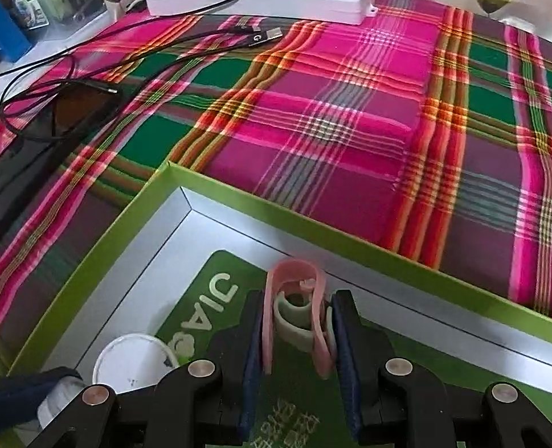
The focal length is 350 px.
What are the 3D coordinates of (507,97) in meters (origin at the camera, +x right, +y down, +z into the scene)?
(0.168, -0.091, 0.203)

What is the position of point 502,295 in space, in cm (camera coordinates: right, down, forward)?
(10.0, 3.3, 13.0)

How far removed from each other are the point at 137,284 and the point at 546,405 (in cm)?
18.9

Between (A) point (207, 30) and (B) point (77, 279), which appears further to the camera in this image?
(A) point (207, 30)

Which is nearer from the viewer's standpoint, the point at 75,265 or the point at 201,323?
the point at 201,323

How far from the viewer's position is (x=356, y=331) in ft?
0.30

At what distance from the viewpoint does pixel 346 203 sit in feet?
0.55

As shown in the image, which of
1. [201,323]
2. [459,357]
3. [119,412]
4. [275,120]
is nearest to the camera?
[119,412]

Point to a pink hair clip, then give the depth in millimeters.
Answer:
(294, 315), 118 millimeters

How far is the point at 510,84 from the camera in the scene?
21.1cm

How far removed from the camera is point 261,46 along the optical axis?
259 millimetres

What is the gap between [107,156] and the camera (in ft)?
0.68

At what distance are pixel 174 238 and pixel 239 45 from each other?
0.609ft

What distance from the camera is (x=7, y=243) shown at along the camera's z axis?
18.1 centimetres

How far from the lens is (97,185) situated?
0.19 metres

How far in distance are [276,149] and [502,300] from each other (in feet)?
0.45

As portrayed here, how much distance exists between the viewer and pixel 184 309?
0.14 m

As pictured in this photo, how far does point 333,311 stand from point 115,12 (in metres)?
0.47
